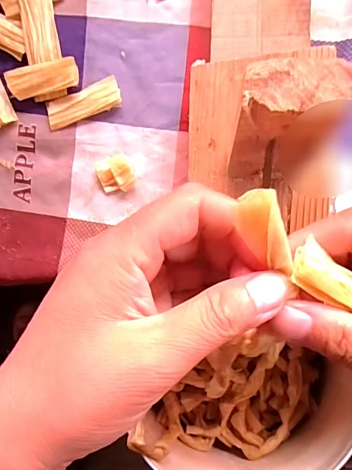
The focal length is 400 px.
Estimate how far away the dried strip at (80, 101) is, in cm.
29.5
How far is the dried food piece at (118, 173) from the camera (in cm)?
29.3
